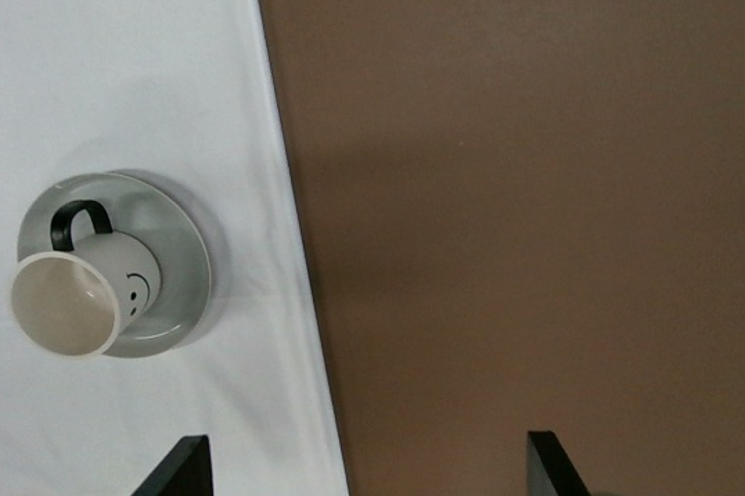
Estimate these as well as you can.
1. Give the lateral move that would center the gripper on the gray plate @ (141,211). [cm] Just the number. Use signs: + is right.
-23.0
2. Let me know the depth of the gray plate. [cm] Just the number.
49.5
